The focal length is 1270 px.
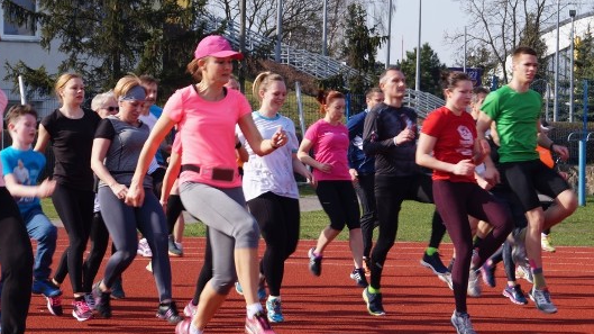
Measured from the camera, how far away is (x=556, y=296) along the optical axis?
12.3 m

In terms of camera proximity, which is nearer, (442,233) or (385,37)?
(442,233)

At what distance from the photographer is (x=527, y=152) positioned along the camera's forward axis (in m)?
10.5

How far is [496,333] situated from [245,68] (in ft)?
87.1

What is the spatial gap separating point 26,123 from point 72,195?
803 millimetres

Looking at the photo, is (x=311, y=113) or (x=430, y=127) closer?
(x=430, y=127)

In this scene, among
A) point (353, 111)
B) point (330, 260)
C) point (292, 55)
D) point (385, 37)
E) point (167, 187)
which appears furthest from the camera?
point (292, 55)

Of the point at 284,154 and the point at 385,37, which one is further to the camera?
the point at 385,37

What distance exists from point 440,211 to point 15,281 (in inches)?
154

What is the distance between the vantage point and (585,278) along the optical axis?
1397cm

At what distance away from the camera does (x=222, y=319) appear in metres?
10.1

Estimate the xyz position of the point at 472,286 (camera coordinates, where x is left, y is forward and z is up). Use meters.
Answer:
(-1.66, 12.10, -1.13)

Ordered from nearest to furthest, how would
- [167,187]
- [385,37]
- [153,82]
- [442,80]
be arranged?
[167,187], [442,80], [153,82], [385,37]

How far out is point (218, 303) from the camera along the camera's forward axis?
726 cm

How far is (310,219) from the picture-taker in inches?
886

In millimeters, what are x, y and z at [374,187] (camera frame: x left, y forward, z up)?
(-704, 11586, -185)

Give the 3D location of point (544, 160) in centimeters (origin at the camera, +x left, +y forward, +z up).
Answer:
(-231, 1200, 6)

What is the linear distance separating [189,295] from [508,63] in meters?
45.6

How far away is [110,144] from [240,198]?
227 centimetres

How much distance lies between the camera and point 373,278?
10604 millimetres

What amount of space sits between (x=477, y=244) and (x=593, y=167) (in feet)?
67.0

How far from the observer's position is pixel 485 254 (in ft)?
33.7

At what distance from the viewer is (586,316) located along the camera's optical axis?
10.8m
